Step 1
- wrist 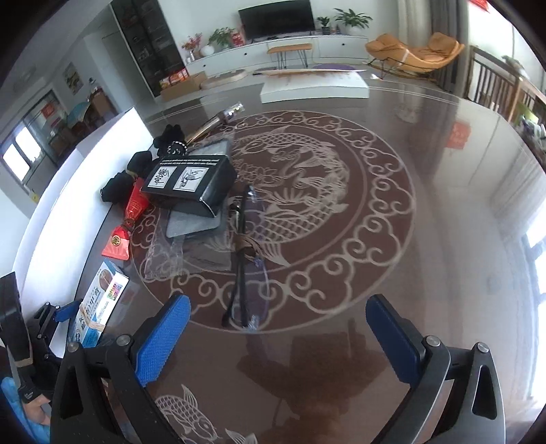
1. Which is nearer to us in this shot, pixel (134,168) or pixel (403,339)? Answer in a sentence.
Pixel (403,339) is in front.
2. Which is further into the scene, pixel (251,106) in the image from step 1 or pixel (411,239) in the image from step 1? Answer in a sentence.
Pixel (251,106) in the image from step 1 lies farther out.
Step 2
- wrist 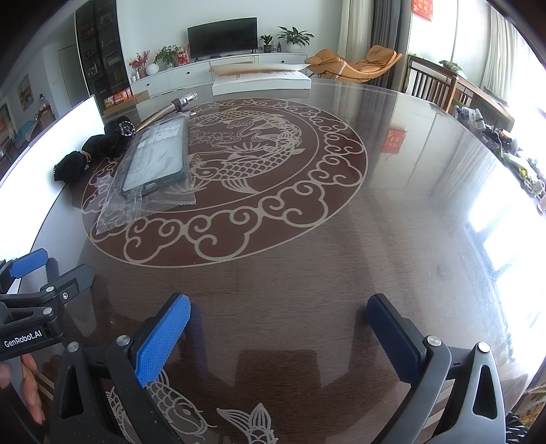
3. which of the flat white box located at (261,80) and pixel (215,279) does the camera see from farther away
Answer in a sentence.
That would be the flat white box located at (261,80).
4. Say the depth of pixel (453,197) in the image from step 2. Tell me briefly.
Approximately 17.4 cm.
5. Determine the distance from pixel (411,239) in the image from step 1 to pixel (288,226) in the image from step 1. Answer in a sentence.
That's roughly 11.6 cm.
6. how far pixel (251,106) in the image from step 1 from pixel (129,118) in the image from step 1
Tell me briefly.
Roughly 25.2 cm.
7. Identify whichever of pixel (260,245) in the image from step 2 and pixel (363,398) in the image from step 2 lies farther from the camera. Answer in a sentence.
Pixel (260,245) in the image from step 2, it's more distant.
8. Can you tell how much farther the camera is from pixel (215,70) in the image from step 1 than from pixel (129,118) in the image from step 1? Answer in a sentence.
It's 184.0 cm deeper.
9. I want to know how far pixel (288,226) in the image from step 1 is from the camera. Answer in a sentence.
Pixel (288,226) in the image from step 1 sits about 19.5 cm away.
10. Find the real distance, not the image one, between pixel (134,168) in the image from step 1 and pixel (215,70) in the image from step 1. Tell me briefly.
288.5 cm
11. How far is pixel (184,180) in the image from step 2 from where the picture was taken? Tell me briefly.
Depth: 18.2 cm.
